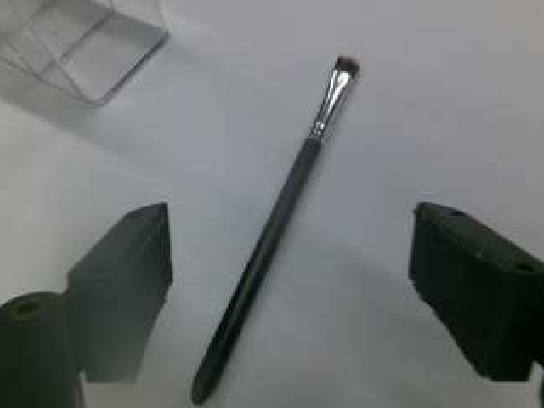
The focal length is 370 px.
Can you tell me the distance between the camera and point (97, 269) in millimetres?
65

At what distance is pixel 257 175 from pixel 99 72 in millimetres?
95

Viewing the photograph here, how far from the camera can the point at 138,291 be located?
7.4cm

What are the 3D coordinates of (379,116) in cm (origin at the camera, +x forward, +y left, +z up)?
(16.0, -4.6, 3.8)

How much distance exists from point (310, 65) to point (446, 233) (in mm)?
119

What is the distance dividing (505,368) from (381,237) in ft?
0.222

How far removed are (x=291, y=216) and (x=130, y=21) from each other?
5.32 inches

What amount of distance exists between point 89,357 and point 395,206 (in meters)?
0.112

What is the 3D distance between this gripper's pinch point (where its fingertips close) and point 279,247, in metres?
0.025

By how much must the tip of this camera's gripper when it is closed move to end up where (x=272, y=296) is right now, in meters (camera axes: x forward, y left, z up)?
(0.015, 0.005, -0.026)

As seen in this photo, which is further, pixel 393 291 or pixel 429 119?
pixel 429 119

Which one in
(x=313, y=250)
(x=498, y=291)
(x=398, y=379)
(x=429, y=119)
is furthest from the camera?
(x=429, y=119)

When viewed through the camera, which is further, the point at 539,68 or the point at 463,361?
the point at 539,68

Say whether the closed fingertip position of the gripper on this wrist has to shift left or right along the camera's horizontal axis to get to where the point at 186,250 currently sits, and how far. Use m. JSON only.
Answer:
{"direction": "left", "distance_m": 0.037}

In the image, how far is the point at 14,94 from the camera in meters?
0.179

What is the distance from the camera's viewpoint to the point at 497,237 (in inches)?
3.06

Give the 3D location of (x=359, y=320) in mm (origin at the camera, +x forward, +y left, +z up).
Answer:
(122, -29, -38)

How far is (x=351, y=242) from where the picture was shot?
135 millimetres

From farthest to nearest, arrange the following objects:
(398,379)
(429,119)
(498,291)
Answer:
1. (429,119)
2. (398,379)
3. (498,291)

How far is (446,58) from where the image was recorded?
0.566ft

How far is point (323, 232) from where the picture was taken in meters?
0.137

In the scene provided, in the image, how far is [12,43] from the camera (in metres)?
0.159

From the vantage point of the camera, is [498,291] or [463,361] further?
[463,361]

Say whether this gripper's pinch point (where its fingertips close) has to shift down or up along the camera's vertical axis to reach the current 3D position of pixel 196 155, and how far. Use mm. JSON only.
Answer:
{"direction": "up", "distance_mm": 27}

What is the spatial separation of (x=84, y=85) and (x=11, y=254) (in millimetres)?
81

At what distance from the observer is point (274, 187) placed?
0.481 ft

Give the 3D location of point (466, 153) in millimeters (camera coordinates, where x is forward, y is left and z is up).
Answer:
(149, -77, 20)
